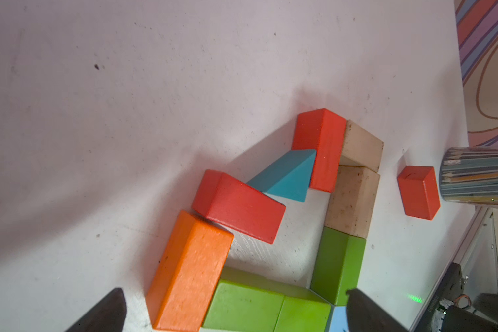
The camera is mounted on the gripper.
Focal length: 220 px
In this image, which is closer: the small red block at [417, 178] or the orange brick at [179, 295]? orange brick
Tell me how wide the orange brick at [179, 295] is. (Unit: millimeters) 39
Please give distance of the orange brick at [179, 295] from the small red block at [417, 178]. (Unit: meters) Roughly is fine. 0.30
